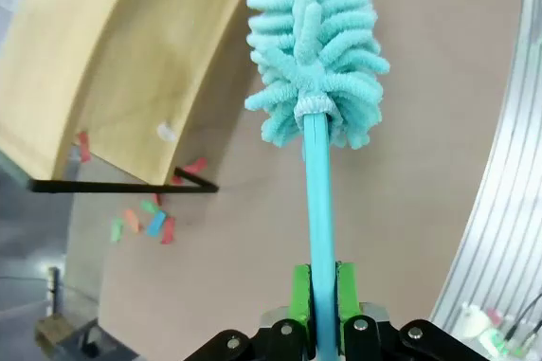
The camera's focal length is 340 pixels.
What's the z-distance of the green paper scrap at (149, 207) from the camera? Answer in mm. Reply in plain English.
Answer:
It's about 592 millimetres away.
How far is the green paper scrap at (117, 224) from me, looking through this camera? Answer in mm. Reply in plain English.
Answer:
About 608 millimetres.
